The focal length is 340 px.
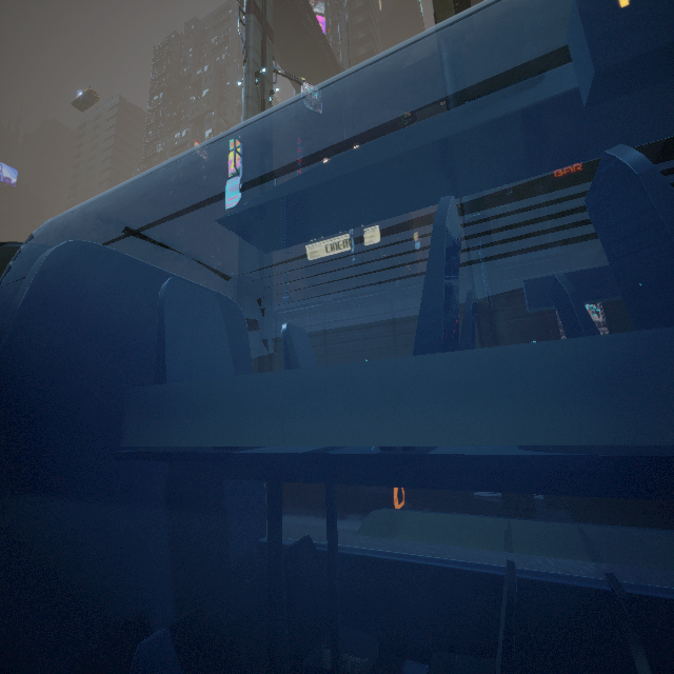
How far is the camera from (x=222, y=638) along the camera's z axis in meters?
3.06

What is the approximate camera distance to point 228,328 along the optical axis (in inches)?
144

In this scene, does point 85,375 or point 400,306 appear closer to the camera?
point 85,375

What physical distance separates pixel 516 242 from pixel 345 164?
3738 cm

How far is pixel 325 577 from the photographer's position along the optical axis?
10.6ft

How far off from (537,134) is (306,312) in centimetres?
2876

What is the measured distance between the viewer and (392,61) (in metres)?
59.0

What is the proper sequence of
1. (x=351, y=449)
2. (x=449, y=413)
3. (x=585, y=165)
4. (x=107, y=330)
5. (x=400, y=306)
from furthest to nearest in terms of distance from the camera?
(x=585, y=165) > (x=400, y=306) > (x=107, y=330) > (x=351, y=449) > (x=449, y=413)

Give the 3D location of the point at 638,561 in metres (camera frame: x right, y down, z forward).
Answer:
(2.01, 1.50, 2.25)

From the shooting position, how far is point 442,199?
133 cm

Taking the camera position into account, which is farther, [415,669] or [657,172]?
[415,669]

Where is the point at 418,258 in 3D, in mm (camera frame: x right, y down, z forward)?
(19208, -18465, 79312)

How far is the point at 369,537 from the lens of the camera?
987 centimetres

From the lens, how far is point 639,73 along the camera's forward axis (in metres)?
0.82

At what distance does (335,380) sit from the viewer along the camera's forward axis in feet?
3.28

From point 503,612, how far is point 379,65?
4825 cm

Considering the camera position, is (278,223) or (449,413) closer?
(449,413)

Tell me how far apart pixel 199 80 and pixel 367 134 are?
143 feet

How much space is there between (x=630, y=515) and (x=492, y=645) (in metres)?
11.5

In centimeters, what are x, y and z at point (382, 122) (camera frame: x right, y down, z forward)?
(627, -2933, 4612)

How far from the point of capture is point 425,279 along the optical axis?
1225mm

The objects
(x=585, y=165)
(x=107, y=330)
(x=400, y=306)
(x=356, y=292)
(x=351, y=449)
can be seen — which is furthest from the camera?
(x=585, y=165)

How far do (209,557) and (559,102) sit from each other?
13.5ft
